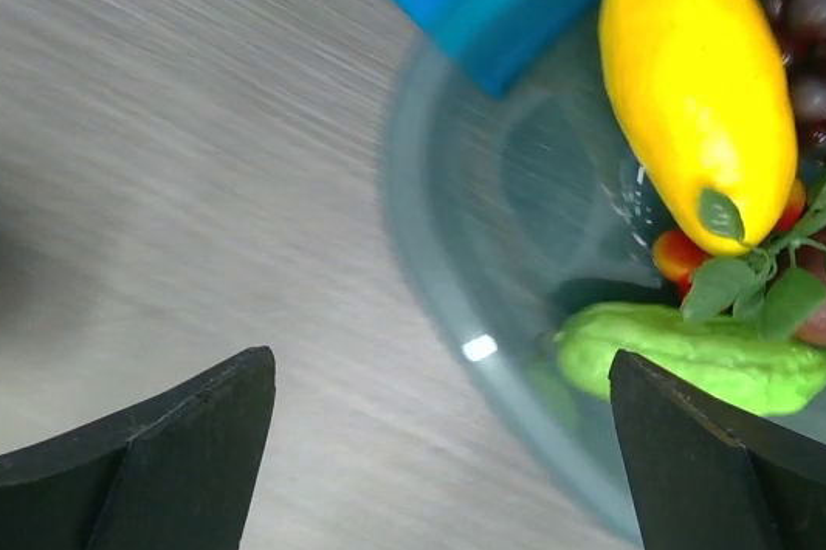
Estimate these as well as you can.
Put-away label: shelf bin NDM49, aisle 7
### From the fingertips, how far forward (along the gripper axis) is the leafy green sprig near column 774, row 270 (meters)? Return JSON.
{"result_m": 0.077}

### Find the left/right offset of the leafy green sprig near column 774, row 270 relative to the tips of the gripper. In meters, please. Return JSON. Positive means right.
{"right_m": 0.130}

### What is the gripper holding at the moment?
Nothing that can be seen.

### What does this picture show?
A round translucent bowl of what look like toy fruits and vegetables, including a yellow one and a bumpy green one, sits on a grey streaked surface, with two dark gripper fingers at the bottom edge.

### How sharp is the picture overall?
It is rather soft, with the streaked surface on the left looking blurry.

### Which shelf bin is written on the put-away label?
The label gives shelf bin NDM49.

